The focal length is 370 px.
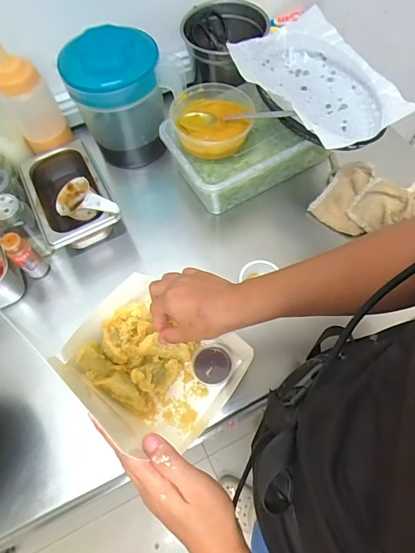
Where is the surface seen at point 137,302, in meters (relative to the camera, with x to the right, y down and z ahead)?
(-0.086, 0.032, 0.465)

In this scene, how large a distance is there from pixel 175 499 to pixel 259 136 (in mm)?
465

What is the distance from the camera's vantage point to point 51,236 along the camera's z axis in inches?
19.86

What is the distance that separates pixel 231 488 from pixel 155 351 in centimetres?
79.7

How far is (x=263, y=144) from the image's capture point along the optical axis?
1.766 feet

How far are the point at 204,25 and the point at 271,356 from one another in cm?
53.0

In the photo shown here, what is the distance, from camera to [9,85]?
0.476 metres

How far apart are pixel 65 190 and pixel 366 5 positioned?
0.903 meters

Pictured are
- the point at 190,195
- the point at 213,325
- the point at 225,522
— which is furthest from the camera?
the point at 190,195

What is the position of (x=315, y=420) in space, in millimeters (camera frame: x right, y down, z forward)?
(78, 103, 269)

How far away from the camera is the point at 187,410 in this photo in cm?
44.1

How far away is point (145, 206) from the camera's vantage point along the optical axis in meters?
0.619

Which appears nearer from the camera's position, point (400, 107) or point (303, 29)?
point (400, 107)

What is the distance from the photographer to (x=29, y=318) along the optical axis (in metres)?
0.551

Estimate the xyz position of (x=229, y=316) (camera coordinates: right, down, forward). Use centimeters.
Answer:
(2.1, 3.9, 36.4)

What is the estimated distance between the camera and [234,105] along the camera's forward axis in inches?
20.70

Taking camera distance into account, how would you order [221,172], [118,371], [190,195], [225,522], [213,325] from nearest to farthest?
[225,522] < [213,325] < [118,371] < [221,172] < [190,195]

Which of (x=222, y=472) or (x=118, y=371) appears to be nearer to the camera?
(x=118, y=371)

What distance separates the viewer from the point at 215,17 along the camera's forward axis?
0.595 metres

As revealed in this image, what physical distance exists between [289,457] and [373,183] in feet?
1.369

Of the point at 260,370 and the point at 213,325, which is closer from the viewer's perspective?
the point at 213,325

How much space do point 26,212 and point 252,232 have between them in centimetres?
32.6

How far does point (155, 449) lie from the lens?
29.6cm
